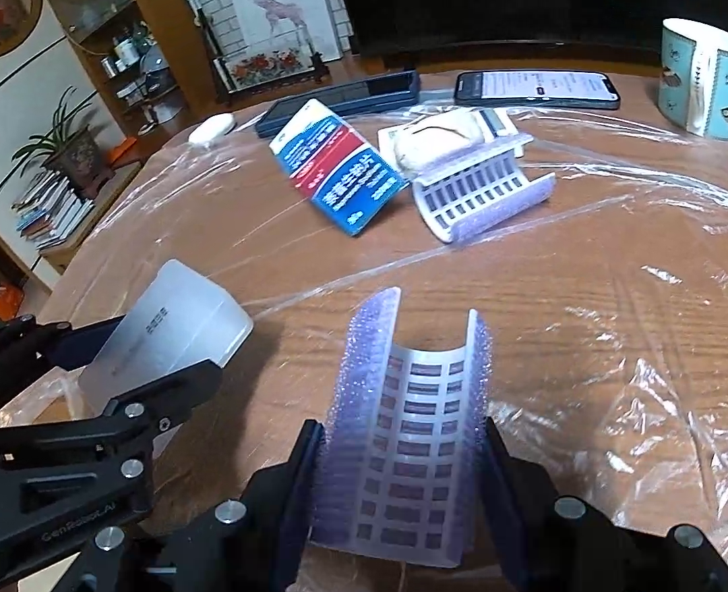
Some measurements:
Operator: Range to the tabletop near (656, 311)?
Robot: It's roughly 161 mm from the lens.
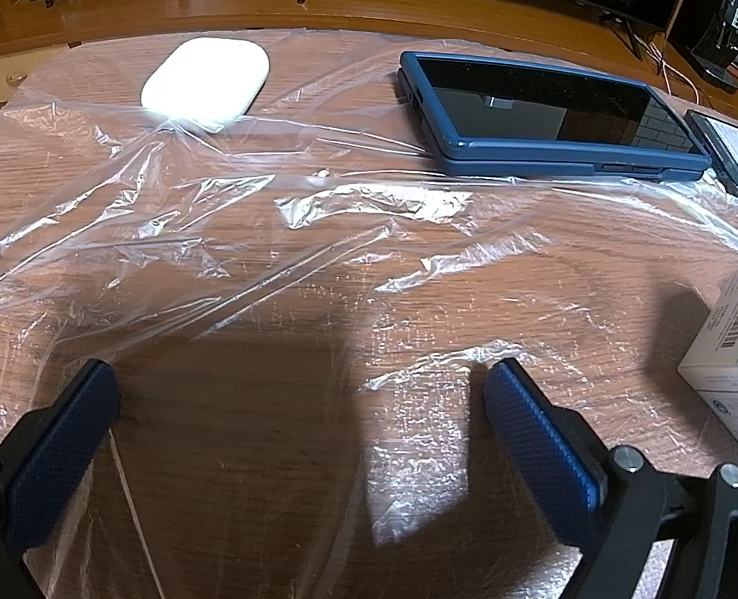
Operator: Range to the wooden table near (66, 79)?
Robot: It's roughly 159 mm from the lens.
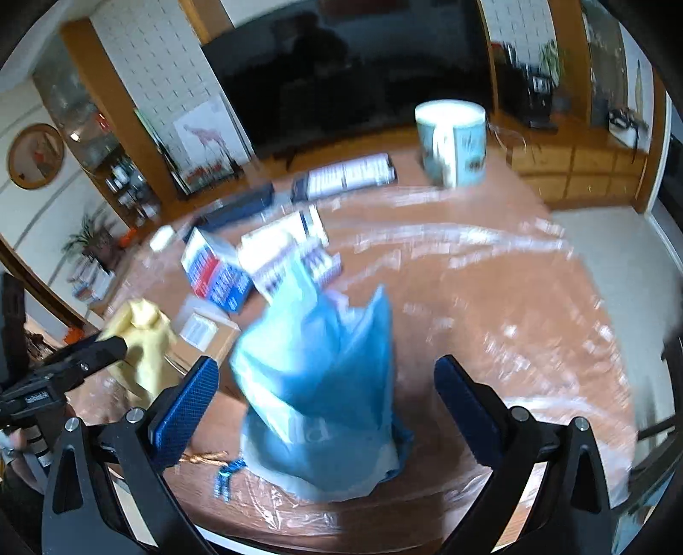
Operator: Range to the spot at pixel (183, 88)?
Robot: It's roughly 1126 mm from the lens.
